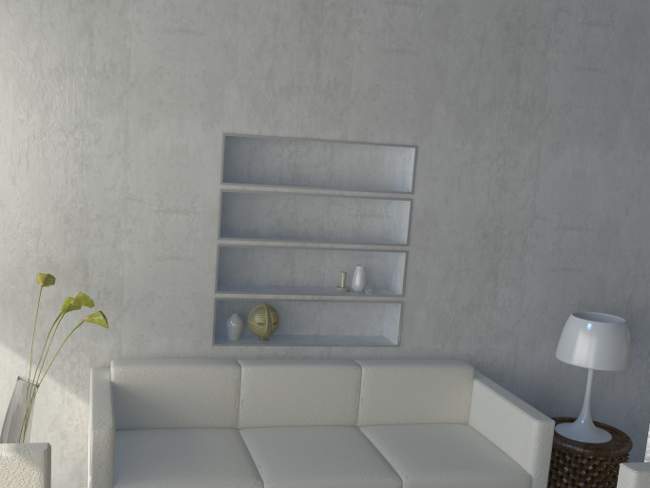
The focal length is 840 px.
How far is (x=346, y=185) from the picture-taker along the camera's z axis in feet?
13.8

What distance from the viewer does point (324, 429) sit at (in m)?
3.81

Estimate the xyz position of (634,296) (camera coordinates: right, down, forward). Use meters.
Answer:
(1.63, 0.28, 4.50)

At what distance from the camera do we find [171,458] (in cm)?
332

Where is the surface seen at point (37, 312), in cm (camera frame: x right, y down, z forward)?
(-128, 30, 369)

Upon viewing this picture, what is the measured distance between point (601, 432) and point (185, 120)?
2.47 meters

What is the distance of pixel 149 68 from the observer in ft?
12.0

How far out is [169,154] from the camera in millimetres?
3746

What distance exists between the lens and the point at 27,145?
11.7 ft

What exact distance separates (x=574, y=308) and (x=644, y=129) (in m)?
0.97

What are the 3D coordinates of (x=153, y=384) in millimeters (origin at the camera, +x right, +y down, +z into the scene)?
(-749, 614, 3629)

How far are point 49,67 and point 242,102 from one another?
2.75 feet

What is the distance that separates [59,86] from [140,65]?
35 cm

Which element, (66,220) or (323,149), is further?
(323,149)

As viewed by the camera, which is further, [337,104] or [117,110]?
[337,104]

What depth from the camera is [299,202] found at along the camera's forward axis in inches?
164

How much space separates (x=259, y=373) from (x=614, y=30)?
7.88 feet

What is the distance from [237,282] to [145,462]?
1133 mm

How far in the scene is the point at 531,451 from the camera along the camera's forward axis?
11.5 ft

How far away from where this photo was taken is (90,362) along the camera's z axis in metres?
3.78

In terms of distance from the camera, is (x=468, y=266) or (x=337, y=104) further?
(x=468, y=266)

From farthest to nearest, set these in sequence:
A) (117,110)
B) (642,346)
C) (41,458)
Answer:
(642,346), (117,110), (41,458)

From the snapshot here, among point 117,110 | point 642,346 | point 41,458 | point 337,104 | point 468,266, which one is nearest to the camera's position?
point 41,458
